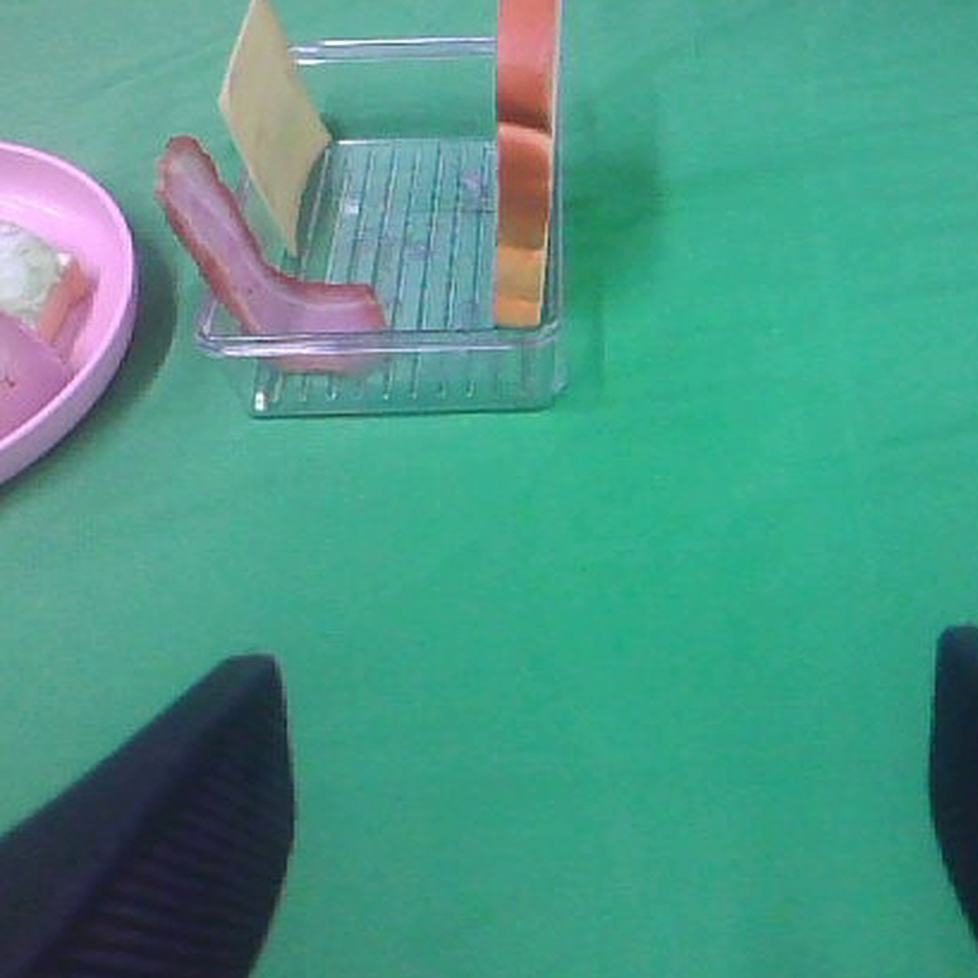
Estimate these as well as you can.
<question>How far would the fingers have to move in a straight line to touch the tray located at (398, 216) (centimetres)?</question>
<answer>About 44.9 cm.</answer>
